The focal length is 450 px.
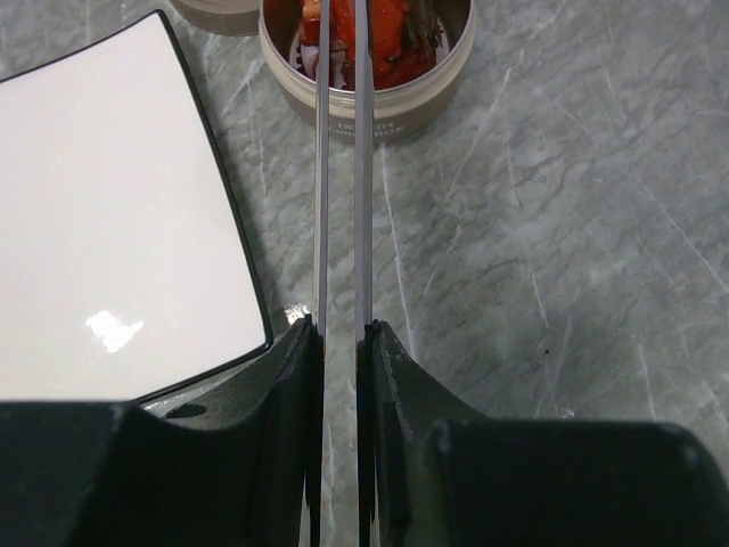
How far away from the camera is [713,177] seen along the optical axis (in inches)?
10.15

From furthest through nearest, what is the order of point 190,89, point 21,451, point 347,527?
1. point 190,89
2. point 347,527
3. point 21,451

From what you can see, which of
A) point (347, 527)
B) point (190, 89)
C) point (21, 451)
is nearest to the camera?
point (21, 451)

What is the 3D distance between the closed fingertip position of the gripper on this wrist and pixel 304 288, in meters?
0.114

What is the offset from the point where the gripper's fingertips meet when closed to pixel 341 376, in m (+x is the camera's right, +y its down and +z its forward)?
(-0.006, 0.039, 0.102)

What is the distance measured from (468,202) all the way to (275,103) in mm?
135

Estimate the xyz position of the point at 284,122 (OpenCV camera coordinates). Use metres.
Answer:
(-0.049, -0.095, 0.276)

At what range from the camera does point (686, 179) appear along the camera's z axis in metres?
0.258

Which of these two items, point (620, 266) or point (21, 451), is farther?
point (620, 266)

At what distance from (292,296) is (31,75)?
0.690 ft

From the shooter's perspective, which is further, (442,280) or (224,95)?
(224,95)

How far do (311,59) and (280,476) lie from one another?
23.2cm

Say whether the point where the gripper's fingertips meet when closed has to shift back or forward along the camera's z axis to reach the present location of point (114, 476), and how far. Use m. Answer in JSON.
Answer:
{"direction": "back", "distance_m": 0.113}

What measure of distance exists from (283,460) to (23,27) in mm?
356

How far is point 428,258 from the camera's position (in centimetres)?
25.9

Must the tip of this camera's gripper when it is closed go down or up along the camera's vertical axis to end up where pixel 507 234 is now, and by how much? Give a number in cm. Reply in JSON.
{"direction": "up", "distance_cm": 4.2}

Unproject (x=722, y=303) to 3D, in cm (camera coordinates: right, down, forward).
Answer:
(20.2, 1.5, 24.7)

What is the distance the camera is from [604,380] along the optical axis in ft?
0.800

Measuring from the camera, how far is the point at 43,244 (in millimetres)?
260

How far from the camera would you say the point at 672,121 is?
10.39 inches

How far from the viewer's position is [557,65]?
273mm

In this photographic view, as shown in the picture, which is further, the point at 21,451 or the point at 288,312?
the point at 288,312

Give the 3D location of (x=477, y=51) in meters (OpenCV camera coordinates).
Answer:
(0.072, -0.140, 0.277)

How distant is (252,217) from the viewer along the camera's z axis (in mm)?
268

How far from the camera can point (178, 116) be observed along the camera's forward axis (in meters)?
0.262

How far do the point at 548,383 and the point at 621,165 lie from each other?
135mm

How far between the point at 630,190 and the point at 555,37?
0.352 feet
